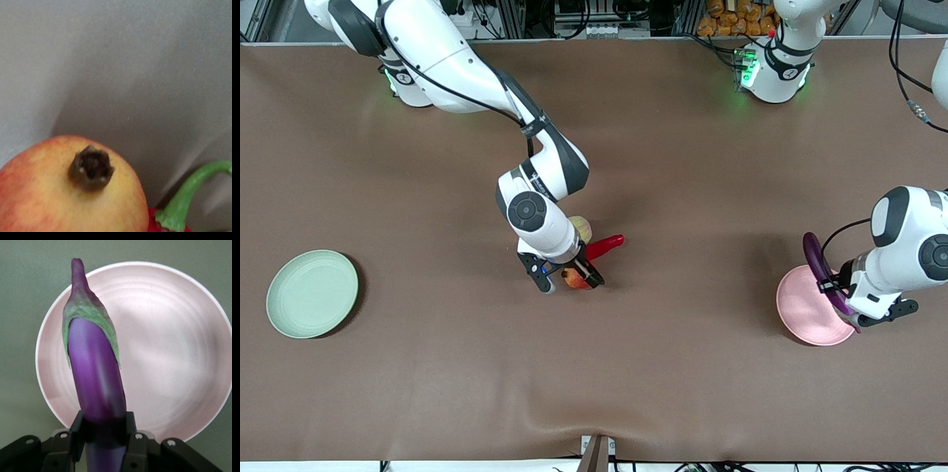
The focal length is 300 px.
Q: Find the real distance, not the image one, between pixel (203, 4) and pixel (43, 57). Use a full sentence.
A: From pixel (203, 4) to pixel (43, 57) it is 8.6 cm.
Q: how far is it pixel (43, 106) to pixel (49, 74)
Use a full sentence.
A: The segment joining pixel (43, 106) and pixel (49, 74) has a length of 1.9 cm.
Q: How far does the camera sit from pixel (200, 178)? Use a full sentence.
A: The camera depth at pixel (200, 178) is 15.9 cm.
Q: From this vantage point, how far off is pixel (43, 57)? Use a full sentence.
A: Pixel (43, 57) is at a depth of 16.5 cm.
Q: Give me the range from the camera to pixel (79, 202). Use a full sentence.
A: The estimated depth of pixel (79, 202) from the camera is 11.1 cm.
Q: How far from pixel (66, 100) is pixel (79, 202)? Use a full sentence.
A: The estimated distance from pixel (66, 100) to pixel (79, 202) is 7.3 cm.
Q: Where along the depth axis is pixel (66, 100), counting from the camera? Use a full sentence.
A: The distance between the lens and pixel (66, 100) is 16.9 cm.
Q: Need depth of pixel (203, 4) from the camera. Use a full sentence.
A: Along the camera's viewing axis, pixel (203, 4) is 15.4 cm out.
